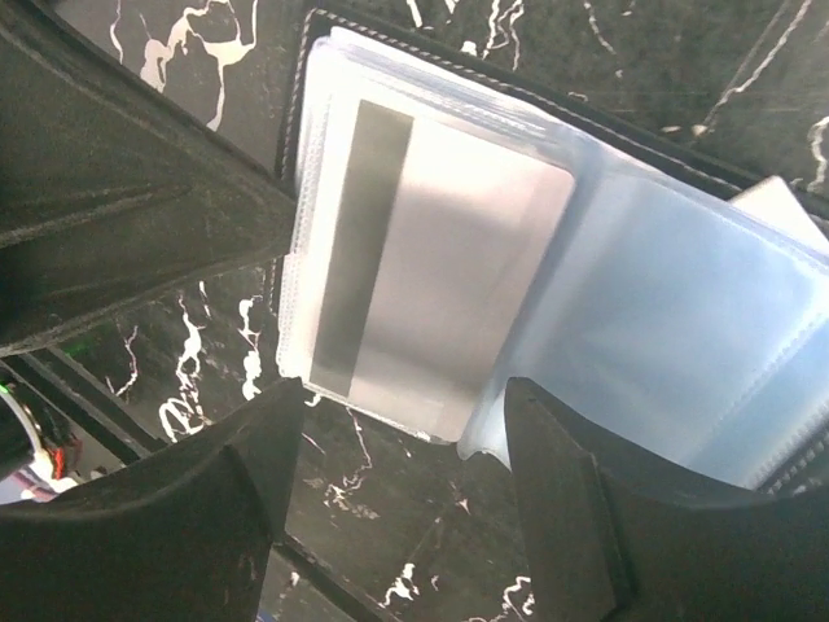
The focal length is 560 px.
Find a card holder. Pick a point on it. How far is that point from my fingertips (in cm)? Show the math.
Where the fingertips would meet: at (403, 389), depth: about 14.9 cm
Card holder: at (597, 284), depth: about 13.0 cm
Ahead = object depth - fingertip depth = 13.0 - 14.9 = -1.9 cm
Right of the fingertips: about 4.5 cm
Down from the fingertips: about -2.7 cm
Distance = sqrt(ahead^2 + right^2 + down^2) = sqrt((-1.9)^2 + 4.5^2 + (-2.7)^2) = 5.6 cm
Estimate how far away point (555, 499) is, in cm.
10.0
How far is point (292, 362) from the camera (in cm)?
16.8
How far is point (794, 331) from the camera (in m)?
0.117
